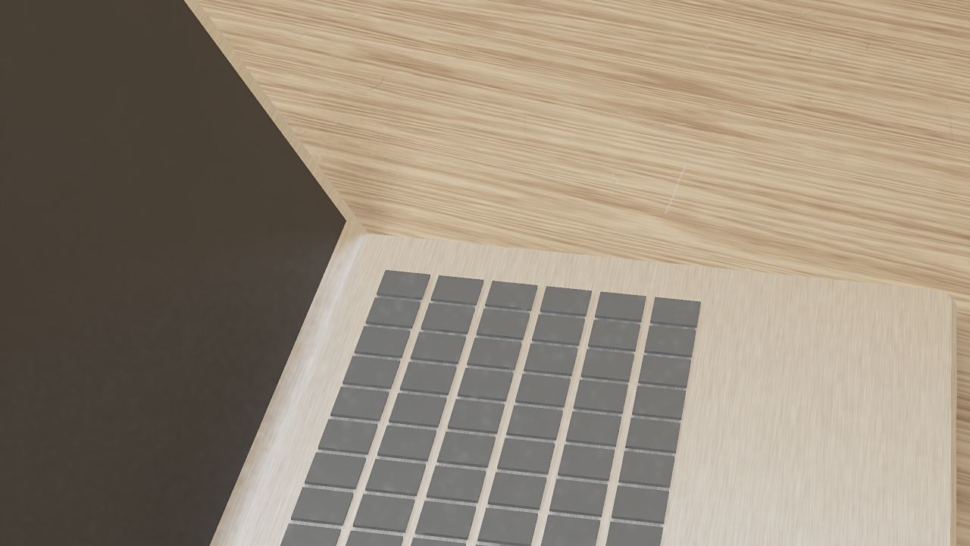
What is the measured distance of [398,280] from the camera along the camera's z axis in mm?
890

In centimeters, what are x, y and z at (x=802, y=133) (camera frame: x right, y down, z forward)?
(12.7, -5.6, 102.0)

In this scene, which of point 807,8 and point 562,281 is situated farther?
point 807,8

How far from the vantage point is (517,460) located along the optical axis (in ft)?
2.62

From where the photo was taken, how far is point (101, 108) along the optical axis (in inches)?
31.40

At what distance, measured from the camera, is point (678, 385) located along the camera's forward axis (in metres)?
0.84

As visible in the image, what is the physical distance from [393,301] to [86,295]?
0.517 ft

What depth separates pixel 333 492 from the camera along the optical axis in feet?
2.56

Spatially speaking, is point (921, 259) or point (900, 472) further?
point (921, 259)

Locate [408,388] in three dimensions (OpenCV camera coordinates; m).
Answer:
(-0.025, 0.038, 0.831)

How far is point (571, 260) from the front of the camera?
2.973ft

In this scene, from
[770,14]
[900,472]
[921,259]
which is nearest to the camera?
[900,472]

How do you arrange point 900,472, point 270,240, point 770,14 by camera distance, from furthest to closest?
point 770,14, point 270,240, point 900,472

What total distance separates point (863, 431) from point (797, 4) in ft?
1.16

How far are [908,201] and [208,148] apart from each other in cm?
28.4

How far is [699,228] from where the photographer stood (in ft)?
3.12

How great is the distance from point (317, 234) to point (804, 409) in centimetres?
18.1

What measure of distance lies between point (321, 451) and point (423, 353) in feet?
0.21

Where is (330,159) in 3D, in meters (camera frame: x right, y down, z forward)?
(-0.060, -0.044, 0.992)

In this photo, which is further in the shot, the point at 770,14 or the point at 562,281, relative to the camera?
the point at 770,14

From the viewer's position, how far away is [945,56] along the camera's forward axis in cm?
108.4

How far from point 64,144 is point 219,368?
84 mm

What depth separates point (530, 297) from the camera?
88.2 centimetres
